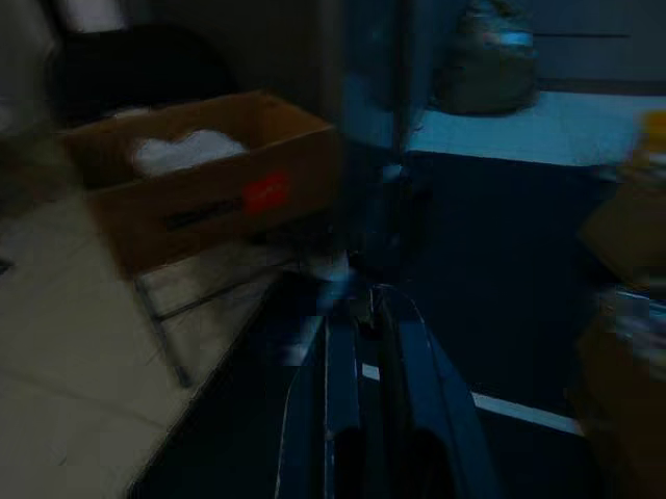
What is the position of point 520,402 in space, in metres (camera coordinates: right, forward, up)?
(0.404, 0.926, -0.345)

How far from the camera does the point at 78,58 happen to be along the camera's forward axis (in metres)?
0.94

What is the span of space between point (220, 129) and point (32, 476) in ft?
2.73

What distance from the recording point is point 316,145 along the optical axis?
2.700ft

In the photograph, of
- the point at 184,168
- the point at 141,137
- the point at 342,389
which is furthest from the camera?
the point at 141,137

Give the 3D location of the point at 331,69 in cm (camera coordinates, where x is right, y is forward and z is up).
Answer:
(-0.7, 99.6, 40.7)

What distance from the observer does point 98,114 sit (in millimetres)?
968

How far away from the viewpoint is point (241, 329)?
1.15 m

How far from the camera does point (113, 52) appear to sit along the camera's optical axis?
38.30 inches

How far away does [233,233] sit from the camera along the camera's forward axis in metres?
0.82

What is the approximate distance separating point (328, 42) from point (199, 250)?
0.55 meters

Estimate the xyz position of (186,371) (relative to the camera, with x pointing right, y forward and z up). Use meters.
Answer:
(-0.362, 1.048, -0.314)

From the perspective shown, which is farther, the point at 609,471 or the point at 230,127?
the point at 230,127

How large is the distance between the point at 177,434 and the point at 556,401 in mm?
819

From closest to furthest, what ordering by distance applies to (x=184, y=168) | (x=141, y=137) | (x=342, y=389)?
(x=342, y=389), (x=184, y=168), (x=141, y=137)

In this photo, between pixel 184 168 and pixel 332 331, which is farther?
pixel 184 168

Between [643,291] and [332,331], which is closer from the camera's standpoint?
[332,331]

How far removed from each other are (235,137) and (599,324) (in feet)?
2.83

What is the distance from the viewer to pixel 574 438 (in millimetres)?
861

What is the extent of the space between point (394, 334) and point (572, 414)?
1012 mm

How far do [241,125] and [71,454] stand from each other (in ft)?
2.67

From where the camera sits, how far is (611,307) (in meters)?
0.72

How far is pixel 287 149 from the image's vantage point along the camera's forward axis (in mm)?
797
